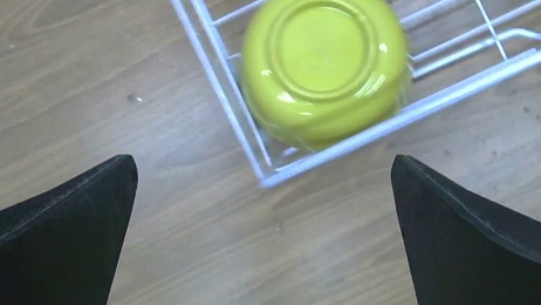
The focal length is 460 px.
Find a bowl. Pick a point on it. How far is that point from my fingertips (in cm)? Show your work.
Where the fingertips would meet: pixel (262, 166), depth ≈ 14.9 cm
Bowl: pixel (323, 74), depth ≈ 25.3 cm
Forward = object depth - fingertip depth = 25.3 - 14.9 = 10.4 cm
Right of the fingertips ≈ 2.9 cm
Down from the fingertips ≈ -3.8 cm
Total distance = √(forward² + right² + down²) = √(10.4² + 2.9² + (-3.8)²) = 11.4 cm
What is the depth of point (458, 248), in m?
0.094
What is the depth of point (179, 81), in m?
0.357
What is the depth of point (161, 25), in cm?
35.8
